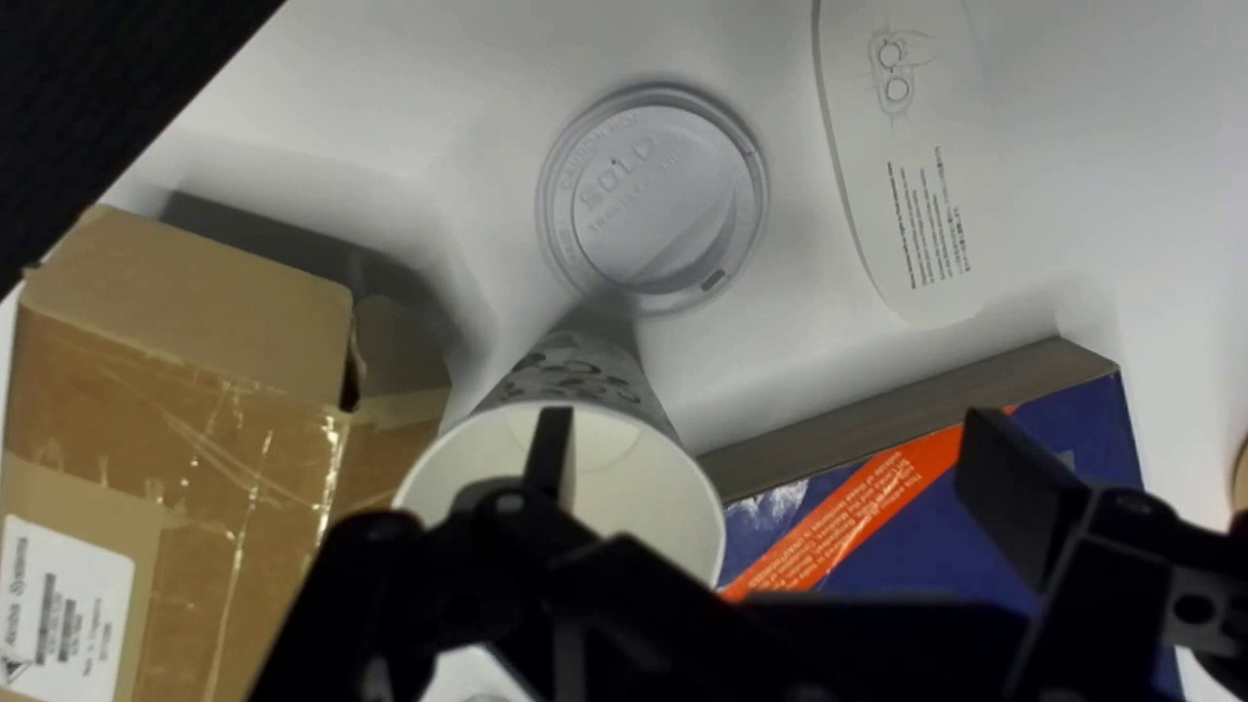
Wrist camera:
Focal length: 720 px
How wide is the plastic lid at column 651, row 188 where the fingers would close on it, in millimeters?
86 mm
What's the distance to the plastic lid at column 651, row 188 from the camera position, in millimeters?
271 mm
